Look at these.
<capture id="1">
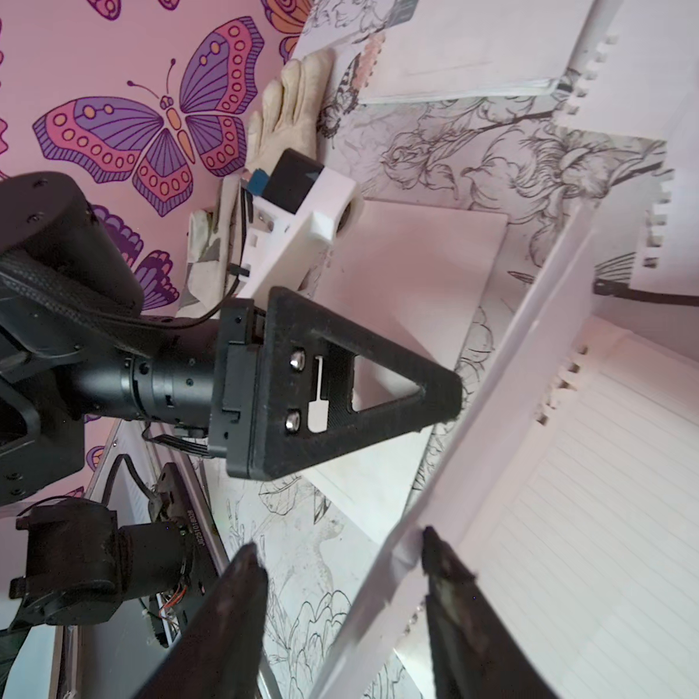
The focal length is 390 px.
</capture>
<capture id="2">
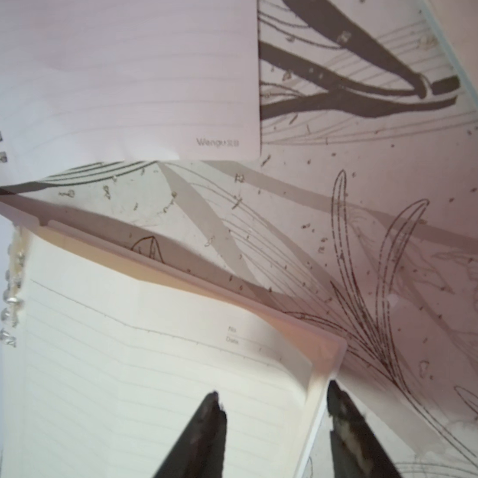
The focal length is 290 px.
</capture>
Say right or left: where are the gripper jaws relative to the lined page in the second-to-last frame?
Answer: Left.
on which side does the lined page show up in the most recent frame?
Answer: Left.
